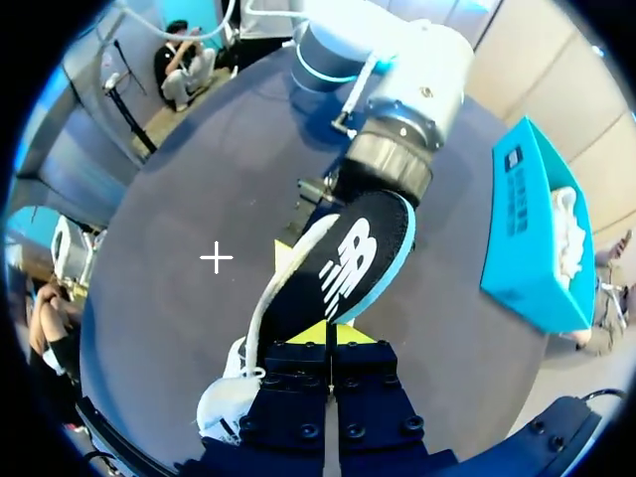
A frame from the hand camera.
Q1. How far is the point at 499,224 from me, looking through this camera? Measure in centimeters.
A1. 27.7 cm

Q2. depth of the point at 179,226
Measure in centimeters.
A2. 24.7 cm

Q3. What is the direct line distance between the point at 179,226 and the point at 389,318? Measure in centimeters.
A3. 31.9 cm

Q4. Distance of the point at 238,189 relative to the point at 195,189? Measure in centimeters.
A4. 7.8 cm

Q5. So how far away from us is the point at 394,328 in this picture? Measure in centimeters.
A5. 24.3 cm

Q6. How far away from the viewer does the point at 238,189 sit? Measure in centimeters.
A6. 27.0 cm

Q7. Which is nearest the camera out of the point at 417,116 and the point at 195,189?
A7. the point at 417,116

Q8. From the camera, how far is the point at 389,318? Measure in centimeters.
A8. 24.6 cm

